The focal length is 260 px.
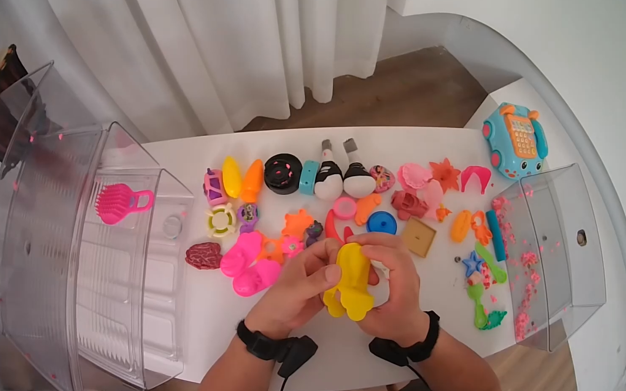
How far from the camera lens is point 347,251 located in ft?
0.92

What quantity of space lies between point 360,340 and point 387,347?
41mm

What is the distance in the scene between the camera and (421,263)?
1.295 ft

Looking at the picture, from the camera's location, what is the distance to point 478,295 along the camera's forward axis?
373mm

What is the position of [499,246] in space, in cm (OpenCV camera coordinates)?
(35.3, 10.2, 39.4)

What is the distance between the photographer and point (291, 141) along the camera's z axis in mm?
482

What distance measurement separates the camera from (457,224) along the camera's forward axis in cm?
40.5

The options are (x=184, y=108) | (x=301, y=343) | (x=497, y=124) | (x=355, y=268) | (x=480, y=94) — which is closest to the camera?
(x=355, y=268)

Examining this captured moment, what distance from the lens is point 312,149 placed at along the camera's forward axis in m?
0.46

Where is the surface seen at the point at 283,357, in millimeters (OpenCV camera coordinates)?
(-41, 222, 303)

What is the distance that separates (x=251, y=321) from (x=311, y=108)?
1175 mm

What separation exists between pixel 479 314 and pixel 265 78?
33.23 inches

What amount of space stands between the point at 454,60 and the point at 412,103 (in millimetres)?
538

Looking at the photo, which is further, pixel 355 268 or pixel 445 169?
pixel 445 169

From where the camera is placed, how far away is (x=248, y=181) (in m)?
0.43

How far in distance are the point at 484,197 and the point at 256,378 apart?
0.51 m

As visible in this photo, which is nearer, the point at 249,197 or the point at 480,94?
the point at 249,197

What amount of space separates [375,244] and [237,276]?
239 mm

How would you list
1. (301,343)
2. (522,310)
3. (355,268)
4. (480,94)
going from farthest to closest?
1. (480,94)
2. (522,310)
3. (301,343)
4. (355,268)

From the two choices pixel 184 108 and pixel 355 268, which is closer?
pixel 355 268

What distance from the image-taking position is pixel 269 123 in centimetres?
117.6

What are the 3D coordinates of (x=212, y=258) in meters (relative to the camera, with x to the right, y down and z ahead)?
(-0.168, 0.105, 0.402)

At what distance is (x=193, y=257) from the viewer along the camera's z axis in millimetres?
401
